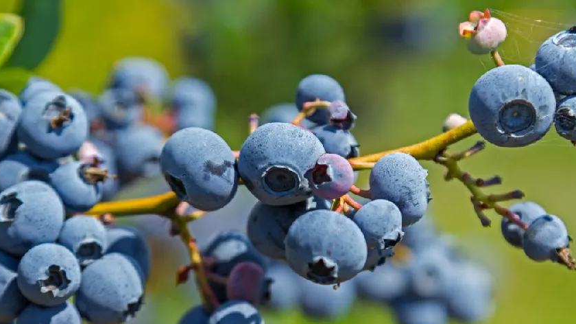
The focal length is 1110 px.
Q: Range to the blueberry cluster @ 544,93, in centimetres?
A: About 19.4 cm.
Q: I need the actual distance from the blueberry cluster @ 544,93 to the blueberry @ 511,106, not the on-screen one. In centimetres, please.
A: About 0.6 cm.
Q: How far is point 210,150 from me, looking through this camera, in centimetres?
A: About 20.3 cm.
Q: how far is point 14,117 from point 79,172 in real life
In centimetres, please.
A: About 2.2 cm.
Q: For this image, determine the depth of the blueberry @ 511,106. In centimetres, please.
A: About 19.4 cm.
